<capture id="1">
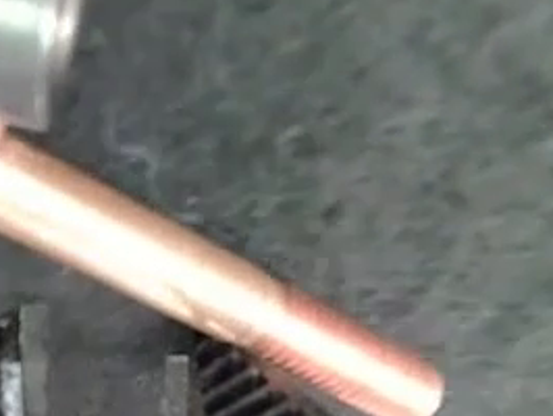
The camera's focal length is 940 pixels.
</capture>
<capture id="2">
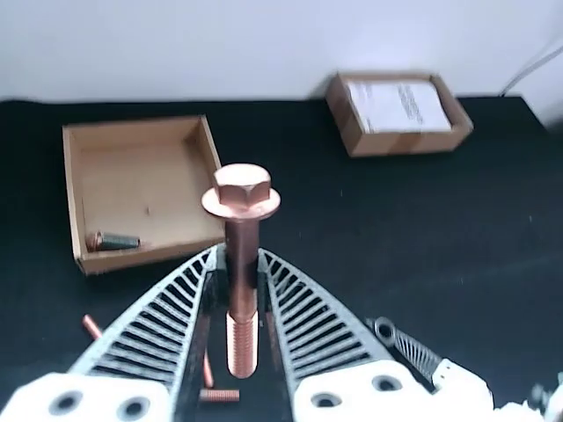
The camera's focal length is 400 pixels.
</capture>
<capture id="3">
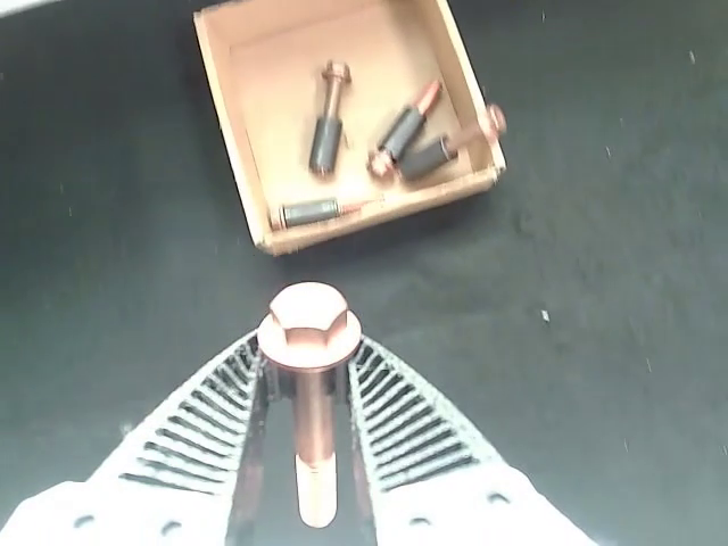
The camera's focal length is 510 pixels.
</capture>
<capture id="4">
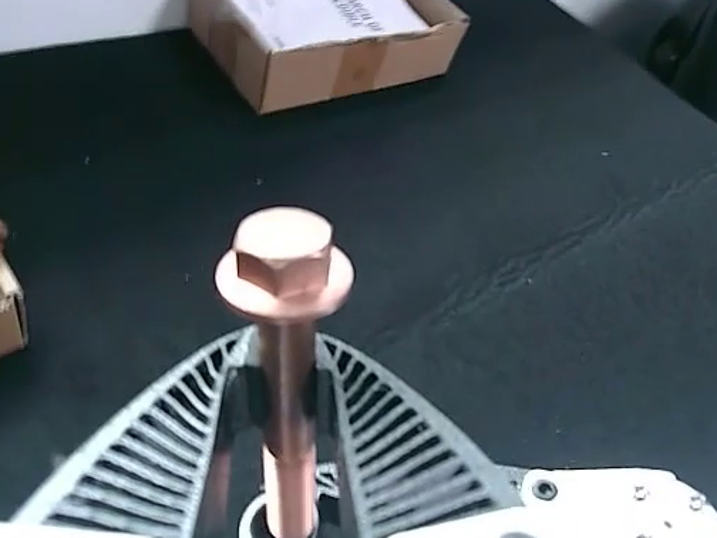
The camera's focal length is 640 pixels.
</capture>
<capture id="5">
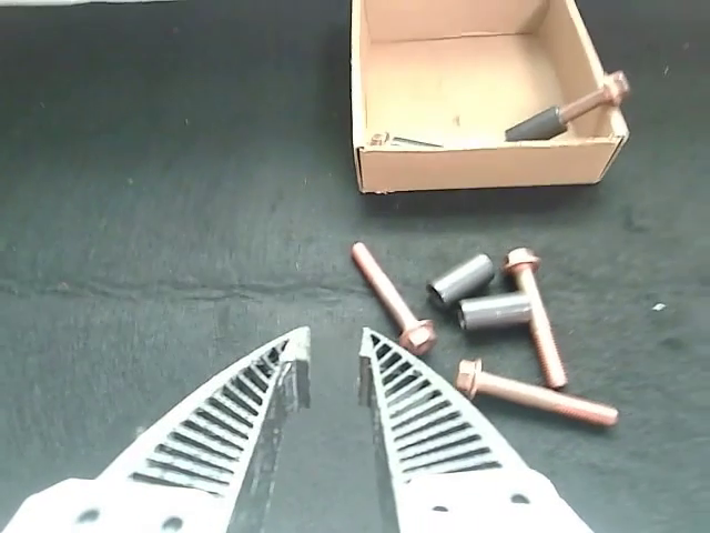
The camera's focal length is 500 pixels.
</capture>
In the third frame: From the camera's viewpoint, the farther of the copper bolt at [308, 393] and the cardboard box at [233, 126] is the cardboard box.
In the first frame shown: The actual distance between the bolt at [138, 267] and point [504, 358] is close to 5cm.
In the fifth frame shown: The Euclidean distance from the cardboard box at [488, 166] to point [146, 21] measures 30cm.
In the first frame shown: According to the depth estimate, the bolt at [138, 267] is 12cm from the camera.
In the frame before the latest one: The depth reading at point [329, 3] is 49cm.
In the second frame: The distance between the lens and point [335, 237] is 48cm.
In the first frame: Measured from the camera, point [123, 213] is 12cm away.
